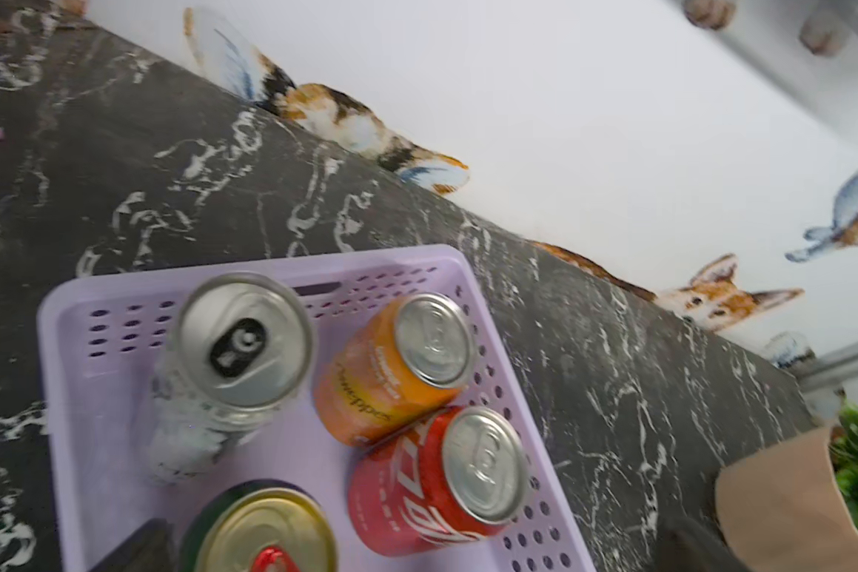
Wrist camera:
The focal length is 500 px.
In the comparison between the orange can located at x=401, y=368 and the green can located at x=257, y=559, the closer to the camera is the green can.
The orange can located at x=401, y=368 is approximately 6 centimeters in width.
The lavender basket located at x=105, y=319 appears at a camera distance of 25 centimeters.
